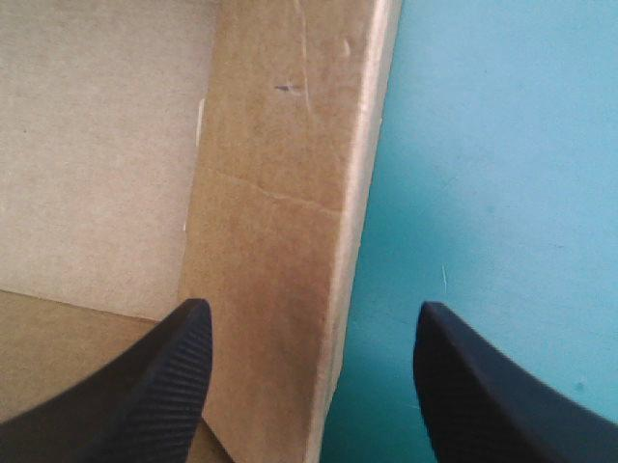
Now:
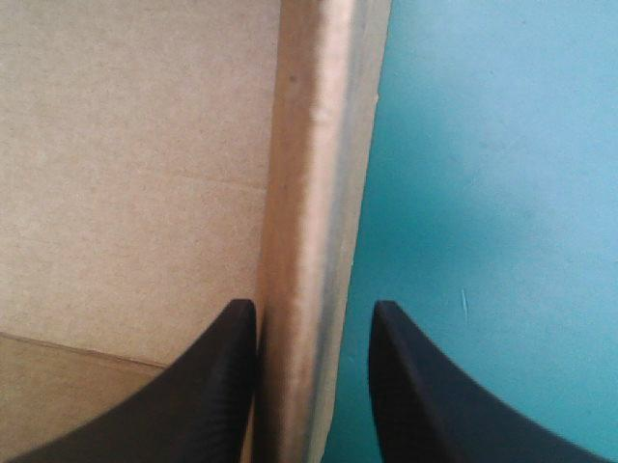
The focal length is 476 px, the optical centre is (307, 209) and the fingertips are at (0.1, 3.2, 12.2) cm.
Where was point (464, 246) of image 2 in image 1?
[442, 233]
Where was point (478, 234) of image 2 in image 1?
[452, 224]
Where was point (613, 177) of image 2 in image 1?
[552, 180]
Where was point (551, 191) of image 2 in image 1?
[508, 191]
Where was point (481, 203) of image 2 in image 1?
[455, 200]
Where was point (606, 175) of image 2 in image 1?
[547, 178]
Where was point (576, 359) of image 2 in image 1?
[529, 320]
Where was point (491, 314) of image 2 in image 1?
[465, 286]
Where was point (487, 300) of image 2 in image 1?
[461, 275]
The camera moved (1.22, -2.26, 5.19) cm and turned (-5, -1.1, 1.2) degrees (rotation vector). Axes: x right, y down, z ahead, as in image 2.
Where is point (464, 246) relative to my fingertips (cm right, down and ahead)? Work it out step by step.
Match in image 1: (442, 233)
Lens distortion: small
Corrected for the turn = (442, 233) rotated by (5, 1.1, -1.2) degrees = (452, 189)
Parallax in y = 189 − 246 = -57 px
Pixels from centre = 189 − 209 = -20 px
Depth = (focal length × move down − pixels from centre × move ahead) ÷ parallax = (476 × (-2.26) − (-20) × 5.19) ÷ (-57) = (-1075.76 − (-103.8)) ÷ (-57) = -971.96 ÷ (-57) = 17.1 cm
Right of the camera = (x − centre x) × depth ÷ focal length = (464 − 307) × 17.1 ÷ 476 = 5.6 cm
Down from the camera = (y − centre y) × depth ÷ focal length = (246 − 209) × 17.1 ÷ 476 = 1.3 cm
From the fingertips = (right, down, depth) − fingertips = (5.6, 1.3, 17.1) − (0.1, 3.2, 12.2) = (5.5, -1.9, 4.9) cm
If I closed now, would that point be between the fingertips? no
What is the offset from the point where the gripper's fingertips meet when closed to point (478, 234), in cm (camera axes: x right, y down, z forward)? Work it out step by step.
Match in image 1: (452, 224)
Lens distortion: small
Corrected for the turn = (452, 224) rotated by (5, 1.1, -1.2) degrees = (462, 179)
Parallax in y = 179 − 234 = -55 px
Pixels from centre = 179 − 209 = -30 px
Depth = (focal length × move down − pixels from centre × move ahead) ÷ parallax = (476 × (-2.26) − (-30) × 5.19) ÷ (-55) = (-1075.76 − (-155.7)) ÷ (-55) = -920.06 ÷ (-55) = 16.7 cm
Right of the camera = (x − centre x) × depth ÷ focal length = (478 − 307) × 16.7 ÷ 476 = 6.0 cm
Down from the camera = (y − centre y) × depth ÷ focal length = (234 − 209) × 16.7 ÷ 476 = 0.9 cm
From the fingertips = (right, down, depth) − fingertips = (6.0, 0.9, 16.7) − (0.1, 3.2, 12.2) = (5.9, -2.3, 4.5) cm
If I closed now, would that point be between the fingertips? no
